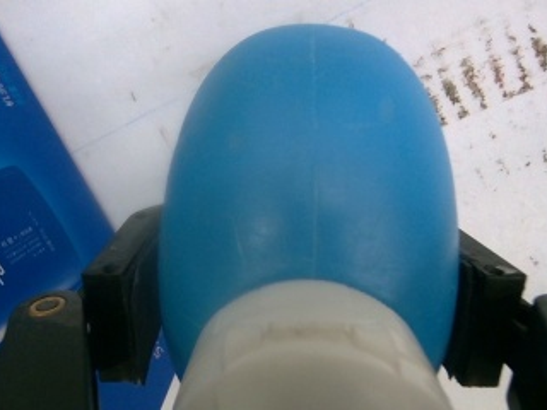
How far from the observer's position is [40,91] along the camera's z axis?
20.7 centimetres

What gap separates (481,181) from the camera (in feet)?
0.725

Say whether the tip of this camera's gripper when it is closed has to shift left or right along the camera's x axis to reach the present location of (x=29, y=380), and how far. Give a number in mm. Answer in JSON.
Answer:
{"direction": "left", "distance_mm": 34}

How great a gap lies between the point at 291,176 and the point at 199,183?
0.060ft

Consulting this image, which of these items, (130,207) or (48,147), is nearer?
(48,147)

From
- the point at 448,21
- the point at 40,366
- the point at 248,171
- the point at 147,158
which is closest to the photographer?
the point at 40,366

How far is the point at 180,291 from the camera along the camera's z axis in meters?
0.072

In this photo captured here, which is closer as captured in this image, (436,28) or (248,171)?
(248,171)

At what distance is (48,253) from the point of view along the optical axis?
17.3 centimetres

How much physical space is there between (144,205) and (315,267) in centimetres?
18.6

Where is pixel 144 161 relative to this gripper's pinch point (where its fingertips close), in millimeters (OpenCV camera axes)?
(-79, -34, 106)

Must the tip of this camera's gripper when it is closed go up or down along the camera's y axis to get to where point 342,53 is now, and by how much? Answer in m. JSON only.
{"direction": "up", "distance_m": 0.039}

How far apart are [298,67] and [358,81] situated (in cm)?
1.2

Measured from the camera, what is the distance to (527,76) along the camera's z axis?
0.202 metres

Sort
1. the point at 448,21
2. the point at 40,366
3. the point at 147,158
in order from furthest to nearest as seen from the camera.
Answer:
the point at 147,158, the point at 448,21, the point at 40,366

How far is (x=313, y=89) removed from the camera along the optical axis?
0.074 meters

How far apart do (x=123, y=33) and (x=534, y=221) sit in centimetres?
25.8

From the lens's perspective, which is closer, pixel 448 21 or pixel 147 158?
pixel 448 21

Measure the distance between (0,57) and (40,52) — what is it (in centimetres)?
2.0

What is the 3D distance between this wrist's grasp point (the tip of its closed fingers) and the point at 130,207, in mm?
147

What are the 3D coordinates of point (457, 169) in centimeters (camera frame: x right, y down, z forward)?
(10.4, -2.0, 21.9)

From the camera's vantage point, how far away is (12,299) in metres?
0.145

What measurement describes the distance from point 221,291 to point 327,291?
0.020 metres

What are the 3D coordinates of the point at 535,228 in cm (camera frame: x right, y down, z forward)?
(15.4, 1.4, 23.0)

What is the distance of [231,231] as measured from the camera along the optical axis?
0.069m

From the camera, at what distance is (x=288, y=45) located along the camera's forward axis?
79 mm

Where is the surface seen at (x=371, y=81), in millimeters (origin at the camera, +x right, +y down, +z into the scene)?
(20, -25, 77)
